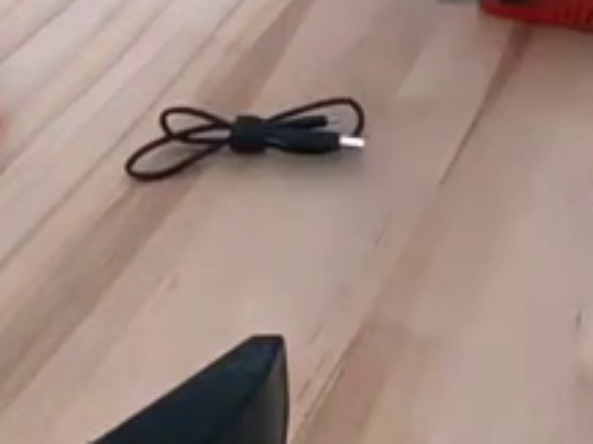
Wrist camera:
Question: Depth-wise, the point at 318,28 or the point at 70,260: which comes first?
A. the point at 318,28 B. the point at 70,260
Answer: B. the point at 70,260

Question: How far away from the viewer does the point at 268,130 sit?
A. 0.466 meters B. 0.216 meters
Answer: A. 0.466 meters

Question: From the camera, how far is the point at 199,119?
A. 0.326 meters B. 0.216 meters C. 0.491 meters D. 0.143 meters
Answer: C. 0.491 meters

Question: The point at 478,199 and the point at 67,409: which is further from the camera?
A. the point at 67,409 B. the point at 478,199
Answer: B. the point at 478,199

